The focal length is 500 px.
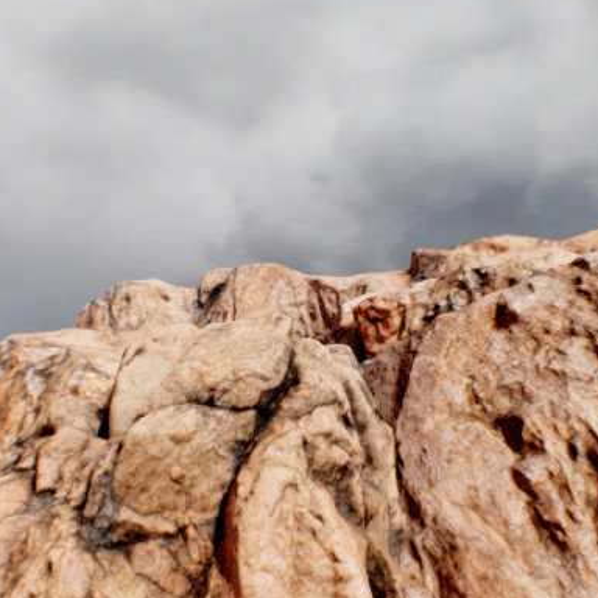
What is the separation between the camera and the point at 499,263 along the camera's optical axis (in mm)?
63279

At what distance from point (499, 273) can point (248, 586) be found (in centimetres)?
6114

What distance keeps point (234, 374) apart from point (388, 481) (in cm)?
348

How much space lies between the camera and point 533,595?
23.3 feet

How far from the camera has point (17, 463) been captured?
1227 centimetres

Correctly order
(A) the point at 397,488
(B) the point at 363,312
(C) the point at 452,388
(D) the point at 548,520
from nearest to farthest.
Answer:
(D) the point at 548,520, (A) the point at 397,488, (C) the point at 452,388, (B) the point at 363,312

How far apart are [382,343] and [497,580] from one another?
63.0m

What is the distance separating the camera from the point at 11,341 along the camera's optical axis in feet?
221

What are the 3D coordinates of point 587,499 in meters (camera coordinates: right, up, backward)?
(4.53, -3.15, -7.64)

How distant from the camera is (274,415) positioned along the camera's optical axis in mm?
8622

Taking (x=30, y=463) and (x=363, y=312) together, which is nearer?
(x=30, y=463)

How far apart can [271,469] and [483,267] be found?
61706mm

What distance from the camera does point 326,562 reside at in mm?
6479

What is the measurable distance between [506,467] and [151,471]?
20.0ft

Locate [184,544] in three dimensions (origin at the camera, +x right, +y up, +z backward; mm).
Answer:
(-1872, -4059, -8178)

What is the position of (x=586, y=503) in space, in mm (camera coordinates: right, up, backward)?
(4488, -3216, -7619)

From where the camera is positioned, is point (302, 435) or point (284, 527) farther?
point (302, 435)

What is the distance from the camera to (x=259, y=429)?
8671 millimetres

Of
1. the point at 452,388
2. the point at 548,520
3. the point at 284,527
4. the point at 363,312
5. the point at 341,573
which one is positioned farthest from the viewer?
the point at 363,312

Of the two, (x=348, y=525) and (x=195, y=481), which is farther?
(x=195, y=481)

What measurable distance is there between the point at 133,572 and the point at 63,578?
3.48ft

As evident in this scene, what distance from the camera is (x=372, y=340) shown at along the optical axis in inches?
2810

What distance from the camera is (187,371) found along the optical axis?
31.0 ft
